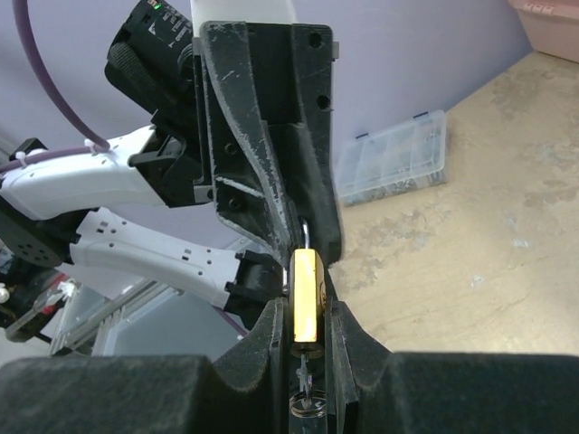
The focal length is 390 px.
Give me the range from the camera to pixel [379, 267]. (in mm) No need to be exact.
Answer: 579
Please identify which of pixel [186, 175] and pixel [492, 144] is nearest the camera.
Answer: pixel [186, 175]
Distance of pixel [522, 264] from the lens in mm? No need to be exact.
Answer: 444
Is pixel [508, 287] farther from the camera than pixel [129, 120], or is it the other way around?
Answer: pixel [129, 120]
